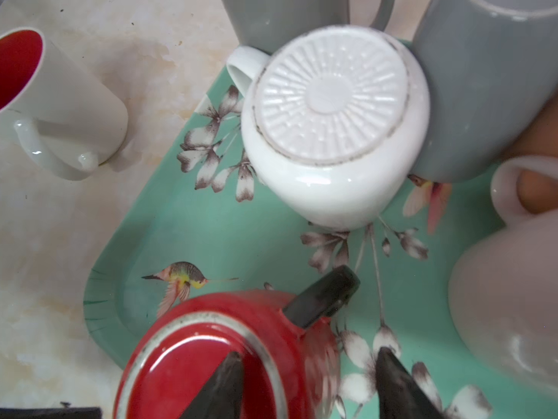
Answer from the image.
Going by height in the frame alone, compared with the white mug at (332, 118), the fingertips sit lower.
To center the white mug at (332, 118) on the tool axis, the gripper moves 0.4 inches to the right and 2.9 inches up.
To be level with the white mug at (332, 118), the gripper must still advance 2.5 inches.
